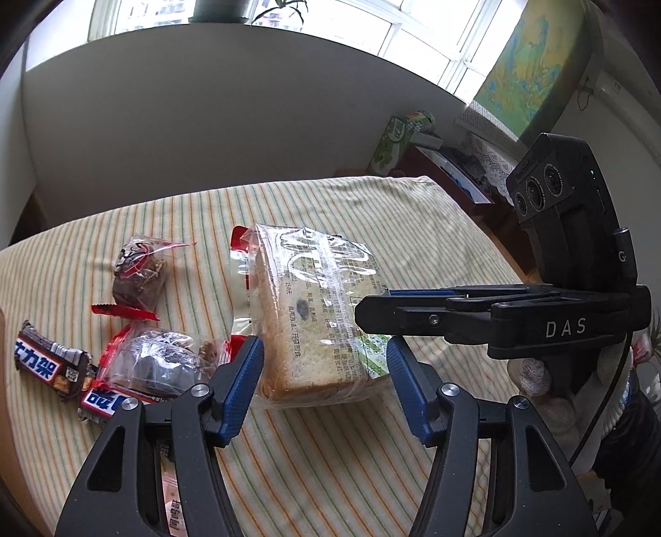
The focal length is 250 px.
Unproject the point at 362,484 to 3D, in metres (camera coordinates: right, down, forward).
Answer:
(0.023, 0.130, 0.116)

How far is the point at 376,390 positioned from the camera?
135 millimetres

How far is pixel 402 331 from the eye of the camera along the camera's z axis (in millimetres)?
109

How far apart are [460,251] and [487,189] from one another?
0.837 m

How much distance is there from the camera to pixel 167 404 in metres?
0.067

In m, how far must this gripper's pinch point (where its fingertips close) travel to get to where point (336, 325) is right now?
0.010

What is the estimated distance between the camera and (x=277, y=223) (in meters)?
0.231

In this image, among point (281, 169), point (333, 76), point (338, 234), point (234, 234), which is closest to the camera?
point (234, 234)

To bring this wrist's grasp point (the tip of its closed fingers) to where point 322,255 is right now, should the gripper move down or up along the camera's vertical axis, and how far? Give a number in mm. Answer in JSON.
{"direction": "up", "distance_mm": 47}

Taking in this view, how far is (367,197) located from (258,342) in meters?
0.247

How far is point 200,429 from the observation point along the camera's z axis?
56mm

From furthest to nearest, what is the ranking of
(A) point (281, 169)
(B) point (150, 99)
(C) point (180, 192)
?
(A) point (281, 169) > (C) point (180, 192) > (B) point (150, 99)

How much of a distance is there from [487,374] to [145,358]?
0.269 m

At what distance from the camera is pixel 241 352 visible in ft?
0.329

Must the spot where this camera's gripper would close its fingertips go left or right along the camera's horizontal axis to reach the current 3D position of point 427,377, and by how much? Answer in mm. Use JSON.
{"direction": "right", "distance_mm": 38}

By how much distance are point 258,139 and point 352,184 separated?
1.506 ft

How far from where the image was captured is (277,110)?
22.42 inches

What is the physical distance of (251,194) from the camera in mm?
245

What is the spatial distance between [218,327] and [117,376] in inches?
3.04

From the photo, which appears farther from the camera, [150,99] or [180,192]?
[180,192]

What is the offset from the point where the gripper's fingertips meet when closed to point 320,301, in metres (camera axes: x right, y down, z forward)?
(-0.003, -0.020, 0.006)

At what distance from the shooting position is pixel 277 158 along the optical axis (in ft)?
2.302

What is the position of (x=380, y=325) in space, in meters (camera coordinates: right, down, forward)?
(0.025, 0.024, 0.115)

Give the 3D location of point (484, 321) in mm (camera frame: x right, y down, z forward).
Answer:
(57, 17, 77)

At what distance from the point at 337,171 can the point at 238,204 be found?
709 millimetres

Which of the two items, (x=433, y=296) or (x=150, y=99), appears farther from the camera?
(x=150, y=99)

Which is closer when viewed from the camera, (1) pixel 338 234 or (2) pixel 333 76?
(1) pixel 338 234
